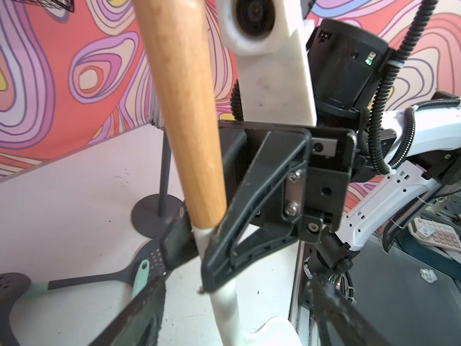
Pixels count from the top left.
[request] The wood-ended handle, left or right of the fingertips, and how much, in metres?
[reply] 0.017 left
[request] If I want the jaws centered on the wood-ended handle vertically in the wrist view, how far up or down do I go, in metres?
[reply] 0.097 up
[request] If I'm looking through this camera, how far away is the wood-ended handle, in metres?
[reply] 0.050
